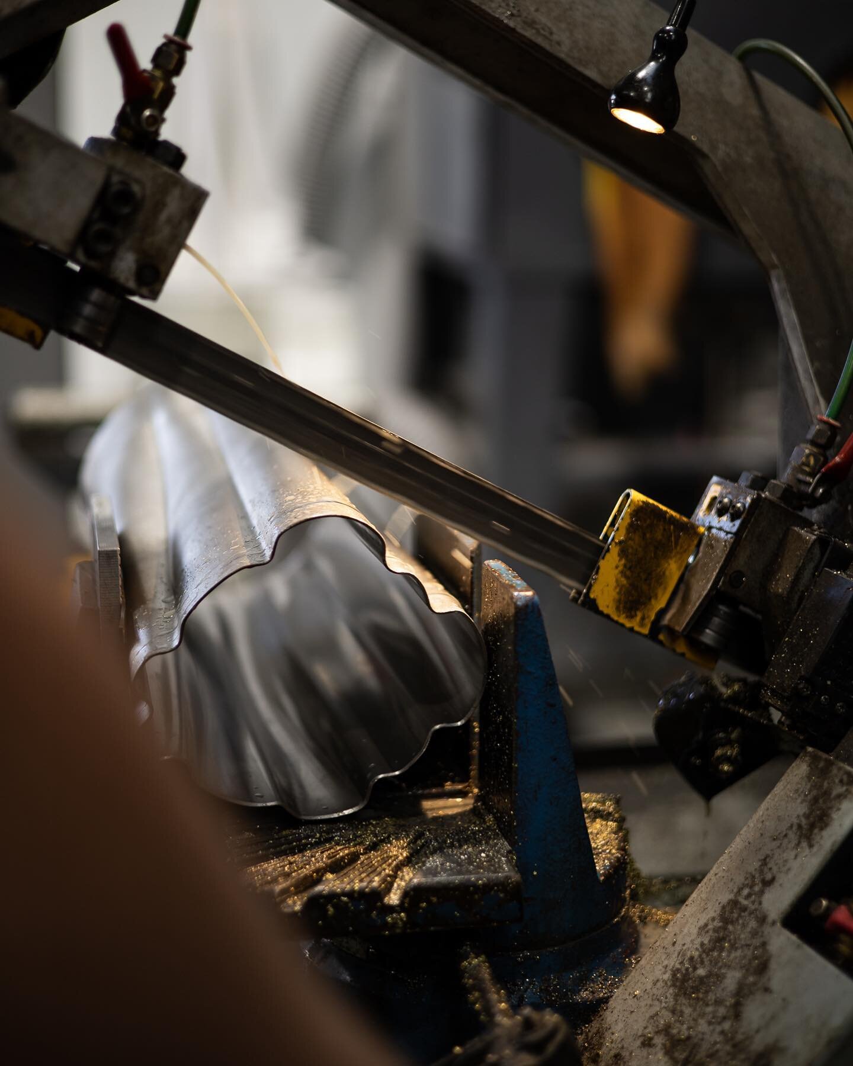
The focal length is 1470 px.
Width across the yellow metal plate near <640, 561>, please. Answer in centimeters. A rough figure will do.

Around 5 cm across.

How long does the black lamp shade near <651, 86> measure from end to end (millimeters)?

67 mm.

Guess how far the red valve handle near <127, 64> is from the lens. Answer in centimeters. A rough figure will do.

Around 85 cm.

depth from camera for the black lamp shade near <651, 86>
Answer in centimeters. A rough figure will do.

91 cm or so.

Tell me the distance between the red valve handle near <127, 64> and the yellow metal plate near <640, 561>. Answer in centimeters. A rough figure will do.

45 cm or so.

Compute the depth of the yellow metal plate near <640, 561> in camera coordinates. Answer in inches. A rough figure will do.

Depth: 39 in.

